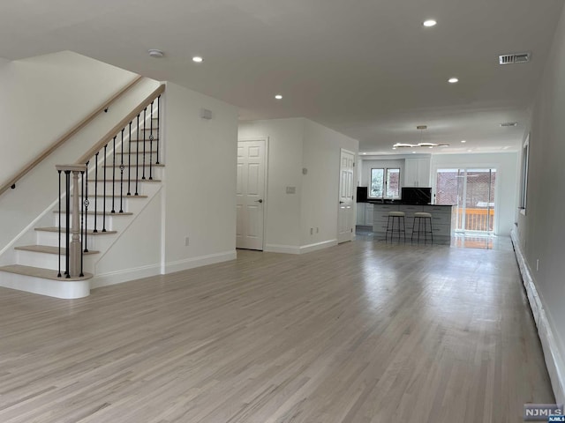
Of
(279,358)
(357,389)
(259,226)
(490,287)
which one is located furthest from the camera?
(259,226)

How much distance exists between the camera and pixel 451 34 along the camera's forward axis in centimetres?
350

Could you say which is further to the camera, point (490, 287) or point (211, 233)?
point (211, 233)

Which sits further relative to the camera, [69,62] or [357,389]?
[69,62]

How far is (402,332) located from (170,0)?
10.2 ft

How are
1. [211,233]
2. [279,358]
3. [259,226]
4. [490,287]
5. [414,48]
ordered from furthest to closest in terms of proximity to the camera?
[259,226] → [211,233] → [490,287] → [414,48] → [279,358]

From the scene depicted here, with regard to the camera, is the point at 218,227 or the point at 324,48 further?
the point at 218,227

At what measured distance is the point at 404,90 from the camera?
536cm

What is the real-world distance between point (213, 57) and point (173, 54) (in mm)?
408

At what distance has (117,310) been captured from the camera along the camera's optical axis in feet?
11.7

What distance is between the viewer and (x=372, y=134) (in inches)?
362

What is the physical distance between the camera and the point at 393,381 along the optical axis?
2299mm

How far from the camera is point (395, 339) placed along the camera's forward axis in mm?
2988

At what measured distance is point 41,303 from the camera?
373 centimetres

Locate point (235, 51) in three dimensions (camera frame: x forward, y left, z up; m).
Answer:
(4.07, 0.48, 1.62)

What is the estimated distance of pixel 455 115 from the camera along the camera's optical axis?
7.02 m

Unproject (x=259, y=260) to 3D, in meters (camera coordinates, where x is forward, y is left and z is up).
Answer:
(6.58, 0.37, -0.80)

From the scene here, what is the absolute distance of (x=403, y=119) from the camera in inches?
291

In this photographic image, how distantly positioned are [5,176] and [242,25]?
3.29m

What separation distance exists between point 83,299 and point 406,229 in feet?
28.7

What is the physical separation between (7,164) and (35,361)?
3.11 m

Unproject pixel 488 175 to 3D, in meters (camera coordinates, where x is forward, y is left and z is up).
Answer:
(12.73, -6.52, 1.13)

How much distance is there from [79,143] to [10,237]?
154 cm
